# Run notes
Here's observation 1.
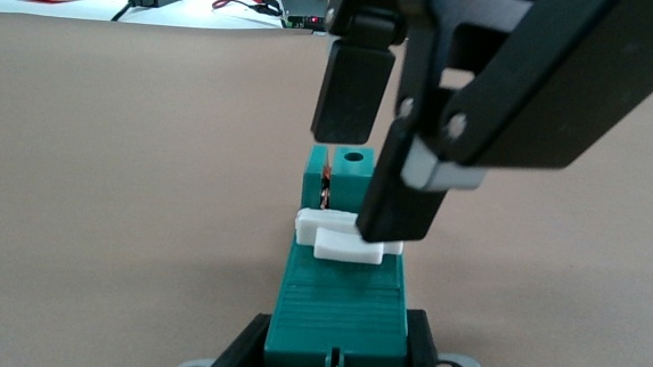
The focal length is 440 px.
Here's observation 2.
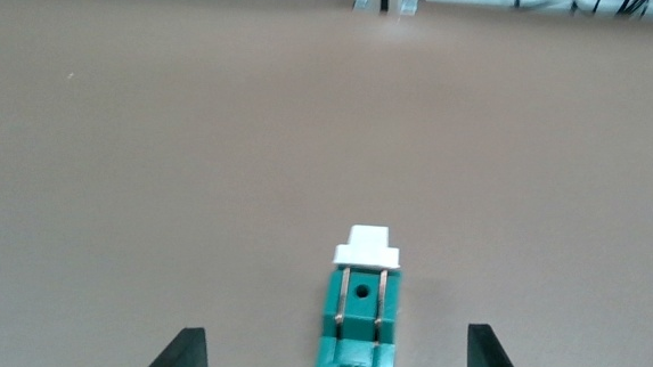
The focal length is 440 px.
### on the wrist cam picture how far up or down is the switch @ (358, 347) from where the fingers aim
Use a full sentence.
Looking through the wrist camera, the vertical separation between the gripper's forward line and the switch @ (358, 347) is 0.042 meters down.

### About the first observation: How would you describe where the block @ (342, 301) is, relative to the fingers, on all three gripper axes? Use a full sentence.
Measured from the fingertips in the gripper frame, the block @ (342, 301) lies 0.003 meters to the right, 0.022 meters up and 0.024 meters back.

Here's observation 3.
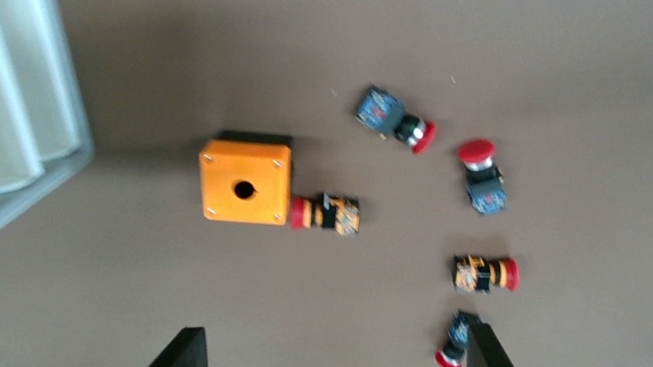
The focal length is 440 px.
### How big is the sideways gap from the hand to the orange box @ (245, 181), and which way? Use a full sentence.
The horizontal offset in the image from the tool tip to the orange box @ (245, 181) is 0.108 meters to the left.

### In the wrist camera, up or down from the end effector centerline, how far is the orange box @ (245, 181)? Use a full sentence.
The tool-frame vertical offset from the gripper line to the orange box @ (245, 181) comes out to 0.026 meters up.

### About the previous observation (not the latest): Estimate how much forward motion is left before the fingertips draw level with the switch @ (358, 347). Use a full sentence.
Ignoring sideways offset, the switch @ (358, 347) is ahead of the fingertips along the tool axis by 0.073 meters.

